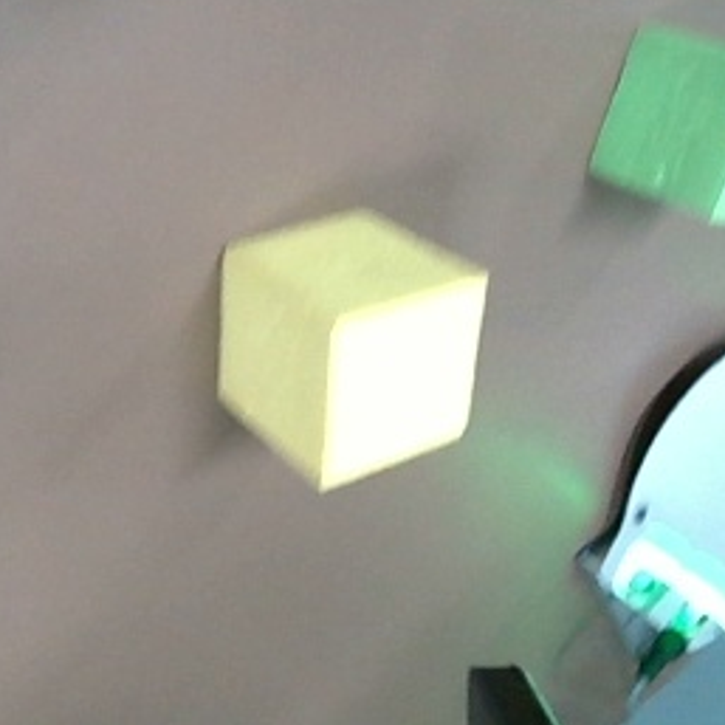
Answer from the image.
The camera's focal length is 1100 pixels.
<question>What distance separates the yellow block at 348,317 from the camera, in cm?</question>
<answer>31.7</answer>
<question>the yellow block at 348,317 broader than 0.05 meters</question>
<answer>yes</answer>
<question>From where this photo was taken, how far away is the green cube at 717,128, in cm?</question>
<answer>39.9</answer>
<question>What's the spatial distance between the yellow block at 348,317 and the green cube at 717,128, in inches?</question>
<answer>7.1</answer>
